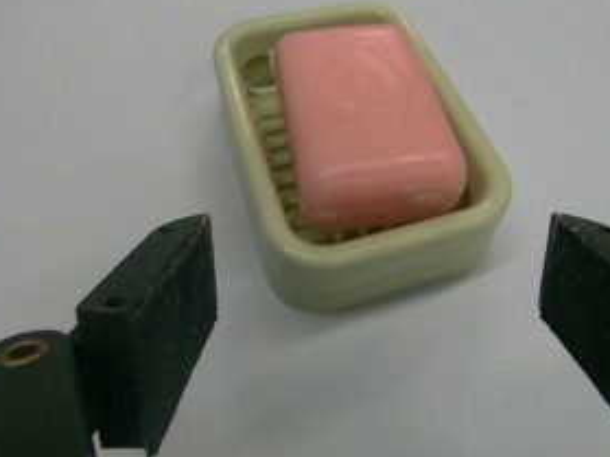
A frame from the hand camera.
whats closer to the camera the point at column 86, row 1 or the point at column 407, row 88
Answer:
the point at column 407, row 88
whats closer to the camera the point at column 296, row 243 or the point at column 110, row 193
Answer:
the point at column 296, row 243
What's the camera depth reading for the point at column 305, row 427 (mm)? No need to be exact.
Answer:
145 millimeters
